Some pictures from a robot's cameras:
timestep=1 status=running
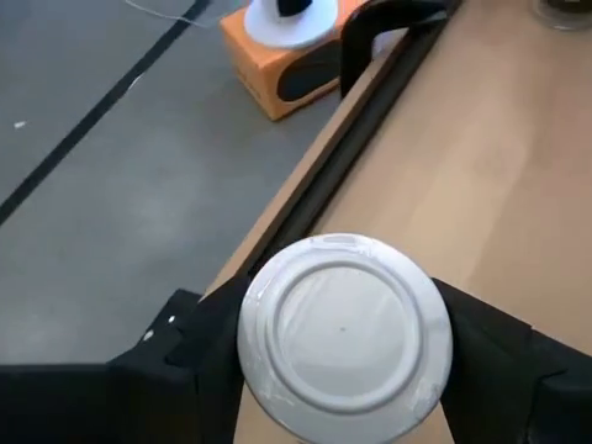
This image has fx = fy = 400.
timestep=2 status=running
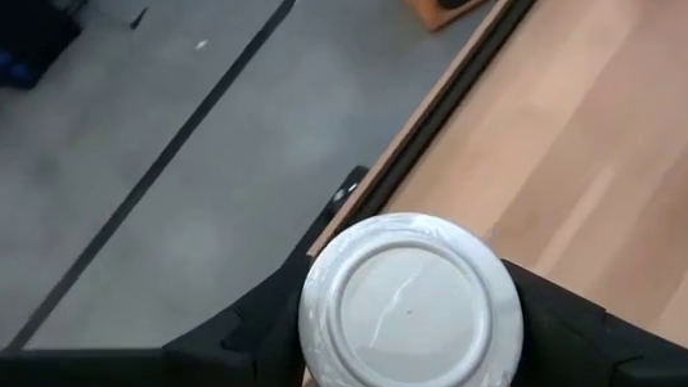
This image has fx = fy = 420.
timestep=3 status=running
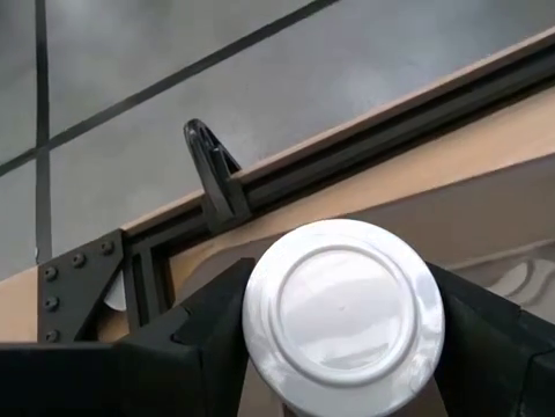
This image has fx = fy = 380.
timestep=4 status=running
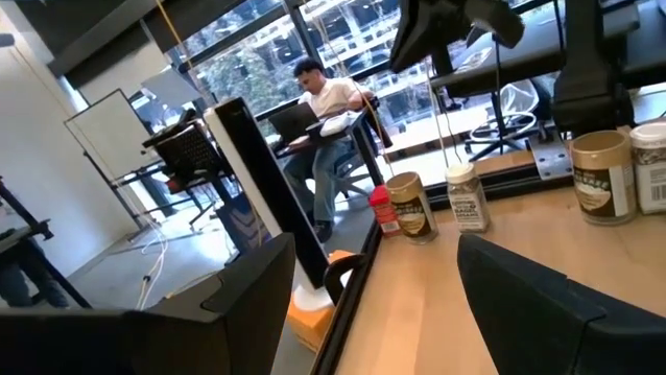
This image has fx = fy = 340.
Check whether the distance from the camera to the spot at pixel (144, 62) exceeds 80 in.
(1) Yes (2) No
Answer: 1
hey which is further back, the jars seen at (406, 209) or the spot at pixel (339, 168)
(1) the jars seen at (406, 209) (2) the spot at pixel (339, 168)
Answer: 2
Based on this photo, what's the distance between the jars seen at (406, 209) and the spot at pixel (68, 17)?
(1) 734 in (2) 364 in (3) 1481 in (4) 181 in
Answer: 4
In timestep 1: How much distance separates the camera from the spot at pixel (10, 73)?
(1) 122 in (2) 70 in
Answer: 2
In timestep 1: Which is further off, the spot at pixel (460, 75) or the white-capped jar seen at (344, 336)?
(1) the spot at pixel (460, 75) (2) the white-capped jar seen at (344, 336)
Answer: 1
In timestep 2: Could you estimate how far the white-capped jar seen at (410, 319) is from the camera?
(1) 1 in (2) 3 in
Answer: 2
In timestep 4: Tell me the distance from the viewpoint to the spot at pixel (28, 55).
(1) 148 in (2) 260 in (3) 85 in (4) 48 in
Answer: 1
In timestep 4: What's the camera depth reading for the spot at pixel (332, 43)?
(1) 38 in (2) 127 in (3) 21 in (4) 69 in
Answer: 2
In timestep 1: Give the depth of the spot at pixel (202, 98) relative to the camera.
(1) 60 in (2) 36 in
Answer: 1
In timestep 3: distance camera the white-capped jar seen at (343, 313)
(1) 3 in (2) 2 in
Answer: 1
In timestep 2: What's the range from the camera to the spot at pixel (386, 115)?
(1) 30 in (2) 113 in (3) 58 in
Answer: 3
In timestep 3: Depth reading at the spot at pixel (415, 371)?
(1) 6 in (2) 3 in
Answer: 2
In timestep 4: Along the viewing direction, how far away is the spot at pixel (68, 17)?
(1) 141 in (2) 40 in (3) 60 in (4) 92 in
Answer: 1
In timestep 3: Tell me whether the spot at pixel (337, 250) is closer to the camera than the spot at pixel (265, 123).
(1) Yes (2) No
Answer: 1
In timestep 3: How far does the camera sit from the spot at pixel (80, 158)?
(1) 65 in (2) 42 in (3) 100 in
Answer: 1
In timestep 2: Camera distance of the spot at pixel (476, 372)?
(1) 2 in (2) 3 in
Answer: 2
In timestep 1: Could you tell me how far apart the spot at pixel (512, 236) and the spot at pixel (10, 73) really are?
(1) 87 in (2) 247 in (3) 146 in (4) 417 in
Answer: 1
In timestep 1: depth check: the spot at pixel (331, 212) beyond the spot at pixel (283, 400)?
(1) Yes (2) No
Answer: 1
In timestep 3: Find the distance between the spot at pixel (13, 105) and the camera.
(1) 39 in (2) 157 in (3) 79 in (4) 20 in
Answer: 3
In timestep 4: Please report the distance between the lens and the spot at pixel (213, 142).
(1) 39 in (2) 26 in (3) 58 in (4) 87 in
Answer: 4
